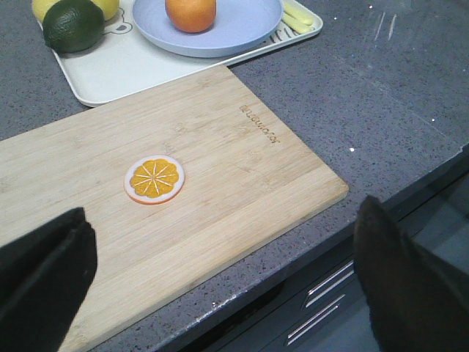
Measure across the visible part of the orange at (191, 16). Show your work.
Real size ≈ 6.6 cm
Edge pixels: (168, 16), (215, 16)
Apparent size = 215 − 168 = 47 px
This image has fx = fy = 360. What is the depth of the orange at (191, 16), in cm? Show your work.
Depth = focal length × real size / apparent size = 360 × 6.6 / 47 = 50.6 cm
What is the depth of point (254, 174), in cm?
35.7
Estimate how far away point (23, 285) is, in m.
0.071
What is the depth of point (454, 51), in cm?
52.0
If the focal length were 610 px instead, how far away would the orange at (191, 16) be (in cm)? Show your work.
Depth = focal length × real size / apparent size = 610 × 6.6 / 47 = 85.7 cm
